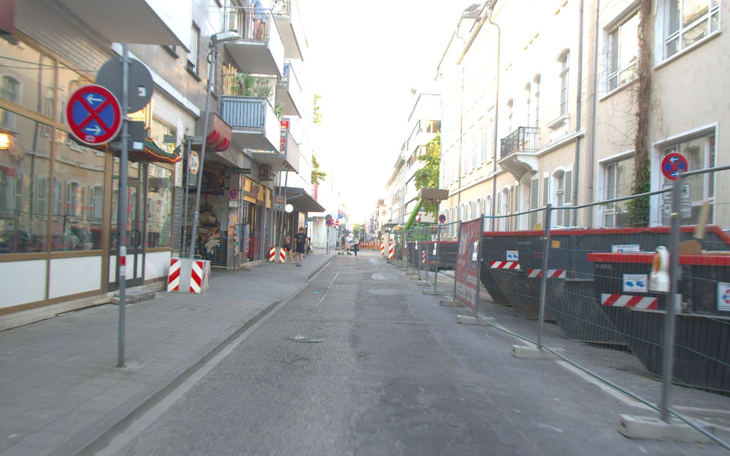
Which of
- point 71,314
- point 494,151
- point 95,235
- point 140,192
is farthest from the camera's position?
point 494,151

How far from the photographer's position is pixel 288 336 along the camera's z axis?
10139 mm

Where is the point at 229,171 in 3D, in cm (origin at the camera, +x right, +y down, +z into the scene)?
(-526, -208, 2499)

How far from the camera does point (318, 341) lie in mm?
9741

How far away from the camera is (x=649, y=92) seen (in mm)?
16097

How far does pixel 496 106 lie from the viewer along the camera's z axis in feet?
110

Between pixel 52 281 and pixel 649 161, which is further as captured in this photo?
pixel 649 161

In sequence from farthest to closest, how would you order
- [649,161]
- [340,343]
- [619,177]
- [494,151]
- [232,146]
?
[494,151] > [232,146] > [619,177] > [649,161] > [340,343]

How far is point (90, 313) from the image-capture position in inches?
421

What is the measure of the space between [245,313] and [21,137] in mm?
4924

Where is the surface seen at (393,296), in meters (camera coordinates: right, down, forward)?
(0.79, 1.84, 18.15)

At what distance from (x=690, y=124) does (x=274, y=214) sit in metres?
23.7

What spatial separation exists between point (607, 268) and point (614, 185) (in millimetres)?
13559

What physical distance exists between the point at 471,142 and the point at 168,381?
120 ft

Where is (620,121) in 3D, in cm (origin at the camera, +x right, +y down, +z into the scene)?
(720, -286, 1801)

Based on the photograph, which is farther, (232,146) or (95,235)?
(232,146)

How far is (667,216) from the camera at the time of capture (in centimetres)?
1354

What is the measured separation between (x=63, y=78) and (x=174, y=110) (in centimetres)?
514

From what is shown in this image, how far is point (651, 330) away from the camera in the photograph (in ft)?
18.7

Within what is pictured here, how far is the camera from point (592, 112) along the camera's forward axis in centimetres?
2005

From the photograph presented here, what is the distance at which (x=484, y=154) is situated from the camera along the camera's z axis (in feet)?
121

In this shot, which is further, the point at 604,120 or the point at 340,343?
the point at 604,120

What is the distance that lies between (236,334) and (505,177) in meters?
23.3
